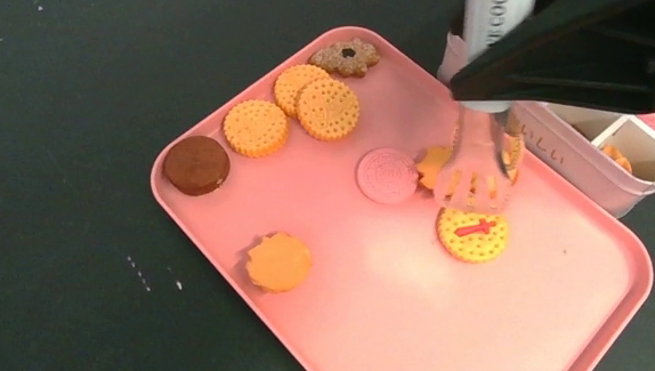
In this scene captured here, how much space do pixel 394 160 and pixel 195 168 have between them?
0.142 m

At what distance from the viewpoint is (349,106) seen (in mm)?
374

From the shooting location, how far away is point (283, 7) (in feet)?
1.455

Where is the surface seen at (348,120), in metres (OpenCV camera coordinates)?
(0.016, -0.049, 0.372)

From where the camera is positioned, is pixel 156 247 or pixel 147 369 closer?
pixel 147 369

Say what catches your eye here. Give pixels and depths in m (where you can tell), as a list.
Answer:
- orange cookie (433,166)
- compartmented box (587,150): 0.315 m
- cookies (313,105): 0.368 m

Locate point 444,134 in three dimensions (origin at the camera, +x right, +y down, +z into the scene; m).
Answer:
(0.090, -0.039, 0.378)

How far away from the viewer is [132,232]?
1.152 feet

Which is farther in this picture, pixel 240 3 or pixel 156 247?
pixel 240 3

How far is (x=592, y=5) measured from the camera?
14.2 cm

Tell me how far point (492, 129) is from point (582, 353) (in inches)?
7.19

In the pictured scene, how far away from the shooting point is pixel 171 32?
433 mm

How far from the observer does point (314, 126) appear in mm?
366

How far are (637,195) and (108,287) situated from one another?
350 millimetres

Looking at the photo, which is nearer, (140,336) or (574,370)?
(574,370)

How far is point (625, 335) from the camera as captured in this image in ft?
1.020

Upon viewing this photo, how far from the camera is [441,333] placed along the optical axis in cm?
31.2

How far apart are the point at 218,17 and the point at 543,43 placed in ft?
1.114
